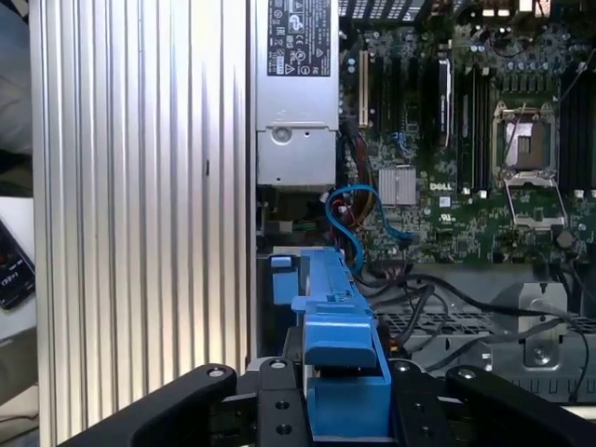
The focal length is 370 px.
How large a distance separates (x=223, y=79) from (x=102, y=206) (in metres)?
0.216

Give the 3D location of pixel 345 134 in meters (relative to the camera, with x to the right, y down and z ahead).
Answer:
(0.049, -0.097, 0.379)

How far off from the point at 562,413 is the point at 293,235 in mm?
284

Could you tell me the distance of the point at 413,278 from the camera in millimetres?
446

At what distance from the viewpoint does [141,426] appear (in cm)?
8.5

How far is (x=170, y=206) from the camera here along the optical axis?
454 millimetres

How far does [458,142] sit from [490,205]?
0.086 metres

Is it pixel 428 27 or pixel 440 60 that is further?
pixel 428 27

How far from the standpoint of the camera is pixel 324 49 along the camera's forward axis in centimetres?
28.9

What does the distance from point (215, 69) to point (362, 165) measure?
0.230m

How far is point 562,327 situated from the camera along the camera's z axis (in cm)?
36.7

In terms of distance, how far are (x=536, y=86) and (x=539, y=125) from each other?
0.046m

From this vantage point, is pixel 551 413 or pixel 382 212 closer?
pixel 551 413

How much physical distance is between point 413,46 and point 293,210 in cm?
24.1

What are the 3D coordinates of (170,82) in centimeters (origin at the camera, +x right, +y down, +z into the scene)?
(-15.6, -18.0, 45.2)

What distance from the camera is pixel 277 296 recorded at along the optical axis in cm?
30.5

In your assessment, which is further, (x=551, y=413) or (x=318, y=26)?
(x=318, y=26)

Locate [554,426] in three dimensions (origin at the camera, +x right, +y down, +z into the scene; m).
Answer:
(0.060, 0.046, 0.085)

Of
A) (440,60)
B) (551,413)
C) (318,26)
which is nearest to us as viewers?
(551,413)

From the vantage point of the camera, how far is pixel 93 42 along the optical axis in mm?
451

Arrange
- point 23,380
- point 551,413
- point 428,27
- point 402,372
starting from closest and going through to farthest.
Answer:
point 551,413 → point 402,372 → point 428,27 → point 23,380

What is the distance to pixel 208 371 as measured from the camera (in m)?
0.111

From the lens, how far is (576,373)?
37.0 centimetres
